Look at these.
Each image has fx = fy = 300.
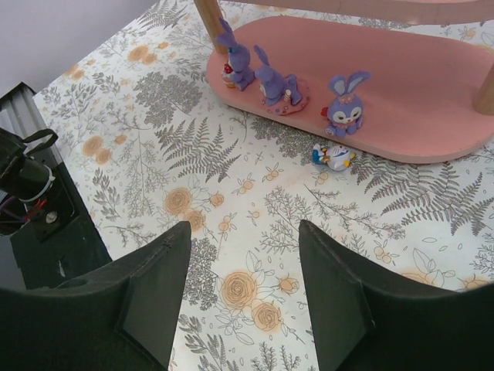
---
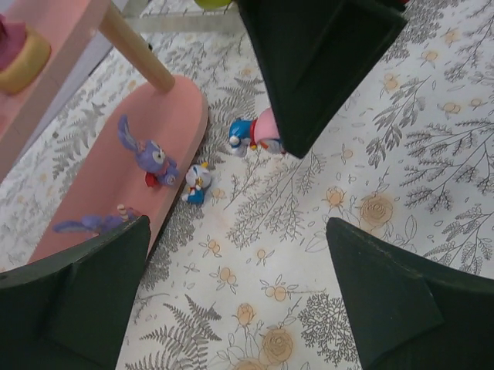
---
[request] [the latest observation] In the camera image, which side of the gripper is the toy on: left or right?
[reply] left
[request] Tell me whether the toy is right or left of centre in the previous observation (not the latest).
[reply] right
